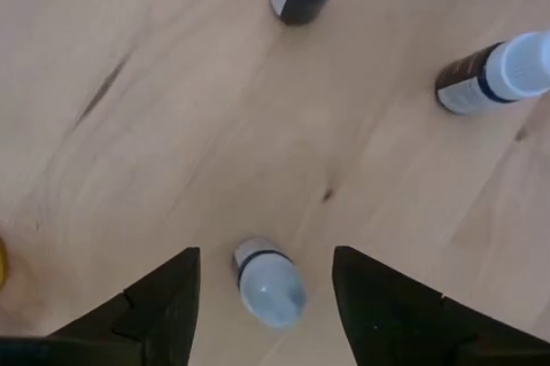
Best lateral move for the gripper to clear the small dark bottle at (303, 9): left.
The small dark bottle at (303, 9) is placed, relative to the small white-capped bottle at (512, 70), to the left in this shot.
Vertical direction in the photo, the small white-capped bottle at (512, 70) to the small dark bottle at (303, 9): up.
